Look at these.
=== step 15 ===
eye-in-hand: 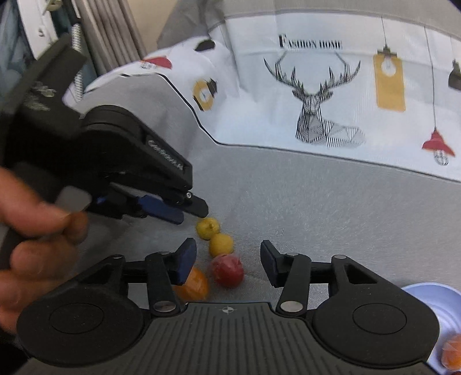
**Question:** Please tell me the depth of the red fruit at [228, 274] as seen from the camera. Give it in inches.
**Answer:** 7.6 inches.

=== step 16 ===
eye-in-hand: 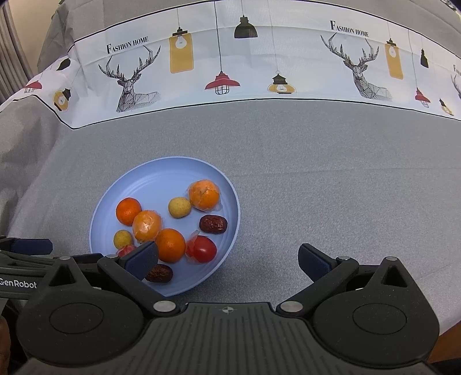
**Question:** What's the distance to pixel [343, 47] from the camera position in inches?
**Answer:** 16.5 inches.

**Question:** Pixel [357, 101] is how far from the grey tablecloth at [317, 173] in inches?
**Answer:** 10.9 inches.

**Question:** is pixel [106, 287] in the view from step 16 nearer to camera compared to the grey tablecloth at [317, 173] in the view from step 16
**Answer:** Yes.

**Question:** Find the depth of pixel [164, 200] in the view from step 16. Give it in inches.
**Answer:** 11.4 inches.

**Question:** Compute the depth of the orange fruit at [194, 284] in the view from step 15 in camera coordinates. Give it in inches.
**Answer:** 7.4 inches.

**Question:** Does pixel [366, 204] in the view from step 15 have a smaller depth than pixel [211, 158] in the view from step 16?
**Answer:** Yes.

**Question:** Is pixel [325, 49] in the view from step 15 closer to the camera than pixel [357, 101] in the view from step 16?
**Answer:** Yes.

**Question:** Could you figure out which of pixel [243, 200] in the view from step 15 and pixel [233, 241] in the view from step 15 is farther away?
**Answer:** Pixel [243, 200] in the view from step 15.

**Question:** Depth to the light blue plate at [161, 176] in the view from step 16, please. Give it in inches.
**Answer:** 12.2 inches.

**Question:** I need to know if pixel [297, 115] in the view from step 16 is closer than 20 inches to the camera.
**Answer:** Yes.

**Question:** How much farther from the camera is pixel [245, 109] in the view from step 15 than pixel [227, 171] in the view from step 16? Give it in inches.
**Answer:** 4.0 inches.

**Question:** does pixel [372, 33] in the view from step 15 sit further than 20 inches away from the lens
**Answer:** No.

